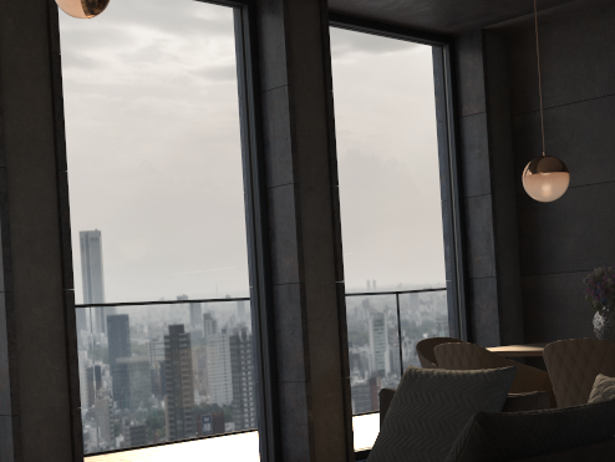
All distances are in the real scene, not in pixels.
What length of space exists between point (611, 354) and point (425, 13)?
373 centimetres

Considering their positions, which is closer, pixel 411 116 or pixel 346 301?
pixel 346 301

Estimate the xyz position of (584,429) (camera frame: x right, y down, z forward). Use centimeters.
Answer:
(61, 43, 236)

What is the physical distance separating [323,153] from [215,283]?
3.52 ft

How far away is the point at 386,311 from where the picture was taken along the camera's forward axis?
7.54 metres

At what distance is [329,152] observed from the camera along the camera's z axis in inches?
273

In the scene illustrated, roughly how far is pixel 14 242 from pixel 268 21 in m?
2.29

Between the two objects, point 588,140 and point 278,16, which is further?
point 588,140

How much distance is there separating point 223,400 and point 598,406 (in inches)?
169

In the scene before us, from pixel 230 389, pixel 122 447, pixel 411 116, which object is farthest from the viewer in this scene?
pixel 411 116

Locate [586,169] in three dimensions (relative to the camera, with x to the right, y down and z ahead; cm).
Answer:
(197, -43, 775)

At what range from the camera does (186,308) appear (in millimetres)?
6410

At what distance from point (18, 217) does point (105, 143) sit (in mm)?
865

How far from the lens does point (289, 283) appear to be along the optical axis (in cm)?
669

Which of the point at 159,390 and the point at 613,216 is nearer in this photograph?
the point at 159,390

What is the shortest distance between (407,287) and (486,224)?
0.79m

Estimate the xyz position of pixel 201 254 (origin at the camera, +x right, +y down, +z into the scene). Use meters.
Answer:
(-0.63, 0.14, 6.52)

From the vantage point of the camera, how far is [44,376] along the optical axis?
215 inches

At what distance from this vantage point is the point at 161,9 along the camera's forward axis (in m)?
6.51

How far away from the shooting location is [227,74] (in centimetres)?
680

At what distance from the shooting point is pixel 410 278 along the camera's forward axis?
25.4ft

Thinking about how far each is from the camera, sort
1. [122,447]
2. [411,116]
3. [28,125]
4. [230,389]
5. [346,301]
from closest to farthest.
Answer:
[28,125] → [122,447] → [230,389] → [346,301] → [411,116]

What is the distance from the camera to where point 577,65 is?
25.7 ft
